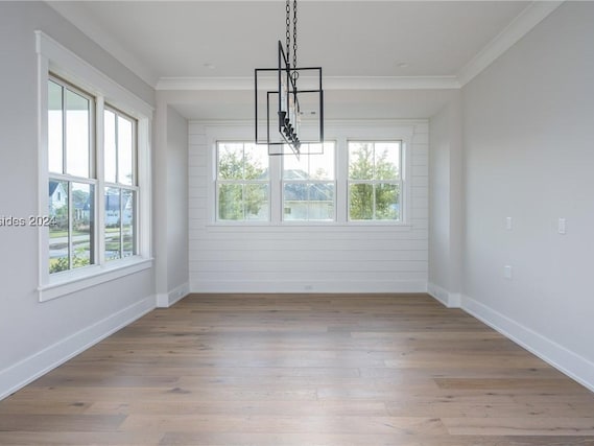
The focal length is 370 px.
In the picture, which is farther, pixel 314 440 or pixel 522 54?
pixel 522 54

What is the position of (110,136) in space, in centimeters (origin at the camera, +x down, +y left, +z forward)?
(-90, 193, 395)

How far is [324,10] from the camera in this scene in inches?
122

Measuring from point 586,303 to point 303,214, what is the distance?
3783 mm

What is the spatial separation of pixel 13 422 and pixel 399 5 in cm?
387

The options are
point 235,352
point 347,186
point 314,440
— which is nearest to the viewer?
point 314,440

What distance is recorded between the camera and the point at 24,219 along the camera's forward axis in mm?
2631

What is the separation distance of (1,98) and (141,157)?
213cm

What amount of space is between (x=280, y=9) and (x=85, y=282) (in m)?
2.83

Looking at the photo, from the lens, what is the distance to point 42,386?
2585 millimetres

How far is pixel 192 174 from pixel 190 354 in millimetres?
3166

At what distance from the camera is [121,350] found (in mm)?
3273

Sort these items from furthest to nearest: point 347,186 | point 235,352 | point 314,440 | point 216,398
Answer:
point 347,186 > point 235,352 > point 216,398 > point 314,440

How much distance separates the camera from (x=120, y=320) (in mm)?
3899

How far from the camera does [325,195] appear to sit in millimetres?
5692

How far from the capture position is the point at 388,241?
561 cm

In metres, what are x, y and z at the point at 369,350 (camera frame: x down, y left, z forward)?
(1.09, -0.62, 3.20)

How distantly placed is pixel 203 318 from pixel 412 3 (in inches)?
146

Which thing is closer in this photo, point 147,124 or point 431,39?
point 431,39

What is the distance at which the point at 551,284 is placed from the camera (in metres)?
2.88

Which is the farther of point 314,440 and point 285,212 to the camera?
point 285,212

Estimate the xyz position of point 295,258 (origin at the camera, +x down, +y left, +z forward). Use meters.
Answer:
(0.54, 0.01, 5.68)

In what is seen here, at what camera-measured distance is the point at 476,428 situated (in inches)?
79.5
